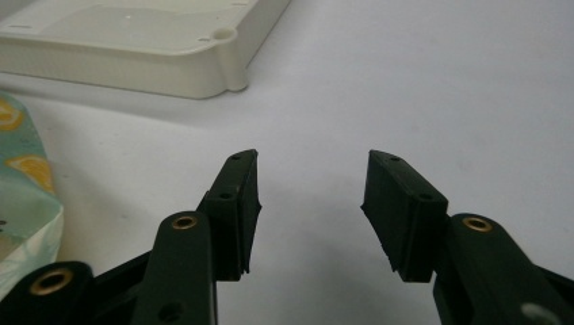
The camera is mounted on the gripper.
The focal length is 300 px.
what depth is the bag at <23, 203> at 101mm
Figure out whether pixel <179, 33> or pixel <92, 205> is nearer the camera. pixel <92, 205>
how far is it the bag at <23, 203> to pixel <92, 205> 54mm
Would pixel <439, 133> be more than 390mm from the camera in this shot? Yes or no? no
